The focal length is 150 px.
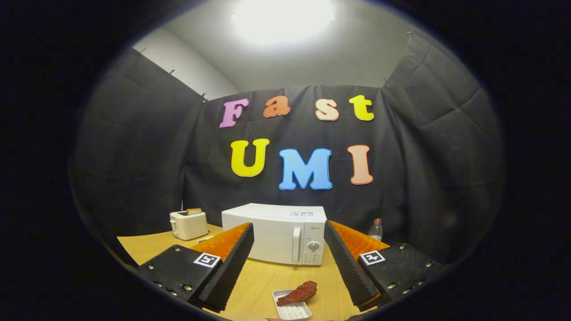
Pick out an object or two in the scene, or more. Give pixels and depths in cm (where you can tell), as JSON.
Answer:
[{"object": "cream toaster", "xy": [188, 224], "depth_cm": 57.0}, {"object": "microwave", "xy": [279, 232], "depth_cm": 43.9}, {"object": "vertical handle", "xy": [296, 244], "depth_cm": 40.8}, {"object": "wooden table", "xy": [263, 285]}, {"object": "food", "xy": [298, 293]}, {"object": "round dial", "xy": [313, 245], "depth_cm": 41.1}]

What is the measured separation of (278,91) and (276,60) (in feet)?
3.83

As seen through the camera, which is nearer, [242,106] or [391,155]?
[391,155]

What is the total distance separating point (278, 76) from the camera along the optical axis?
199.5 centimetres

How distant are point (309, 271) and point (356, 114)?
1.14m

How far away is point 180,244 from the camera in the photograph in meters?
0.49

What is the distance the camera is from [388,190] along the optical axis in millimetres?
772

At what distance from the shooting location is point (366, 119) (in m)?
0.94

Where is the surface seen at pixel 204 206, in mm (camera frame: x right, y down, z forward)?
(-672, 359, 964)

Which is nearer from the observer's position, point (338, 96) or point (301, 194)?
point (301, 194)

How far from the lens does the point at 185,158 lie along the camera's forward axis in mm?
1020

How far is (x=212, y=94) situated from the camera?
5.591 feet

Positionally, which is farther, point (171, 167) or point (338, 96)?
point (338, 96)

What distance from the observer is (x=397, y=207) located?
0.72 m

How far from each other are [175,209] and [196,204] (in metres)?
0.20

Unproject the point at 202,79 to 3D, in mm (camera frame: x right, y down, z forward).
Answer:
(-1247, -1421, 1444)

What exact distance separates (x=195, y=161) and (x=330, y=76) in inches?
91.56

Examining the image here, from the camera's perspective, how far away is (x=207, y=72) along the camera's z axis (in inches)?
58.54
